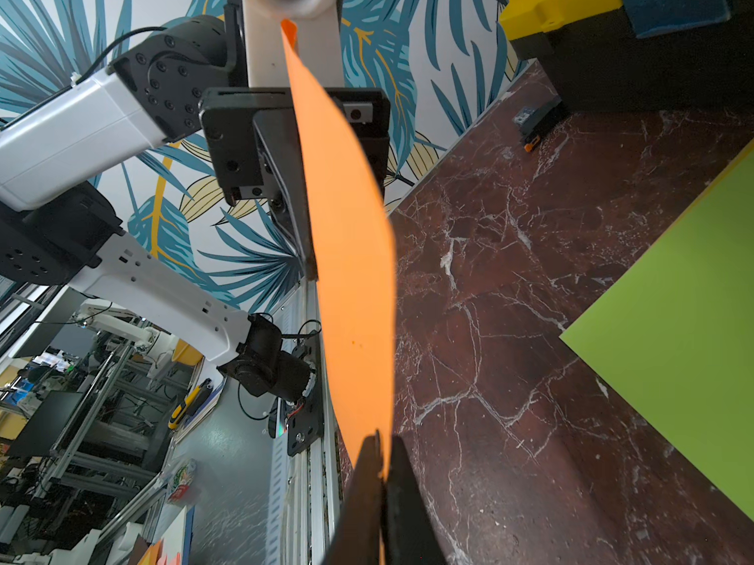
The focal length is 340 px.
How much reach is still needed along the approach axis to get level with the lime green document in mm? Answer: 124 millimetres
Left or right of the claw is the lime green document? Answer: right
